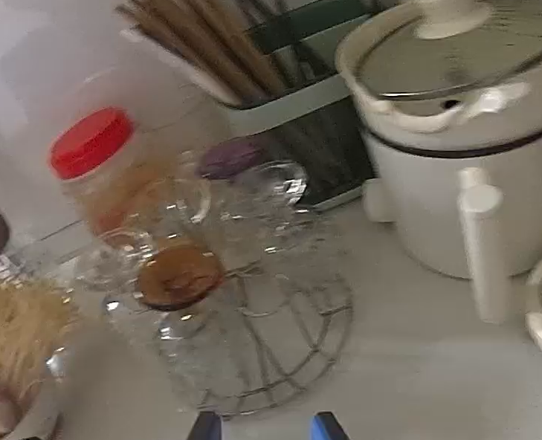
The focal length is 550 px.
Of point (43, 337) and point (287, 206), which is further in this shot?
point (43, 337)

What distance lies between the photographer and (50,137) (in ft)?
1.835

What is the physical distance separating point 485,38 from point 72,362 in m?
0.471

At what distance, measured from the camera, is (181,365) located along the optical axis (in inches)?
14.32

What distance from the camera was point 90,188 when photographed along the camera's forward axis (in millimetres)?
503

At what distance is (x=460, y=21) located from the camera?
33.6cm

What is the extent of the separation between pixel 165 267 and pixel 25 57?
12.32 inches

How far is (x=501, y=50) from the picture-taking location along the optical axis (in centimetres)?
30.9

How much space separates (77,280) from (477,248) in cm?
47.1

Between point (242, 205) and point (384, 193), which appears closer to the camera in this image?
point (242, 205)

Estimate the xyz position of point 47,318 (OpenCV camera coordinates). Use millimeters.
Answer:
(-186, 79, 427)

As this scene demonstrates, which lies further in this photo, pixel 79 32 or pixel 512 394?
pixel 79 32

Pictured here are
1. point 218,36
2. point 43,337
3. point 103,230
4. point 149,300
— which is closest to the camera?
point 149,300

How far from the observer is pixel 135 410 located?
443 millimetres

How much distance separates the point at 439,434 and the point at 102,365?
32.2 cm

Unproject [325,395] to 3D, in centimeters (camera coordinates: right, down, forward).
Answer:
(4.1, 12.9, 39.1)

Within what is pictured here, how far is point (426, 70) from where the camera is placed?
0.335 m

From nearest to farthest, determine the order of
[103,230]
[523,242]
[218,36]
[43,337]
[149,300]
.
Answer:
1. [149,300]
2. [523,242]
3. [43,337]
4. [218,36]
5. [103,230]

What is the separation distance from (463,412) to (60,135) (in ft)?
1.555

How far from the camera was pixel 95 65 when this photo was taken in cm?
52.7

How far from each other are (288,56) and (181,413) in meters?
0.331

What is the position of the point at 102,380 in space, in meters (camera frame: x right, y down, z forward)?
(-0.158, 0.149, 0.483)

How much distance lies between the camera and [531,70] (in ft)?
0.955
